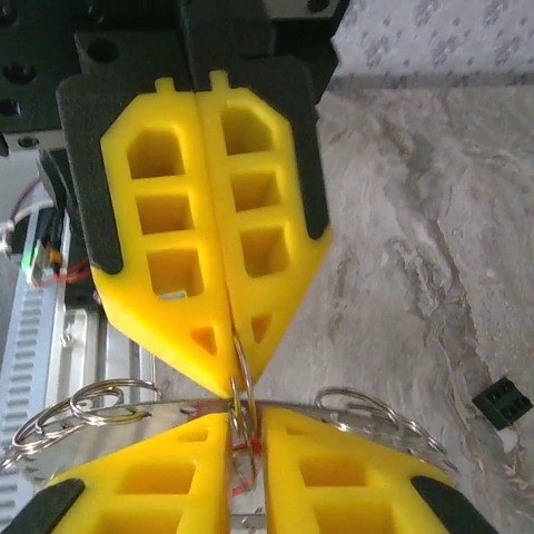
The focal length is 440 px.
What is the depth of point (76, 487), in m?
0.06
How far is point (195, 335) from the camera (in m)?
0.09
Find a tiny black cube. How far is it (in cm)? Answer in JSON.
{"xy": [502, 403], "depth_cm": 36.5}
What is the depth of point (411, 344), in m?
0.41
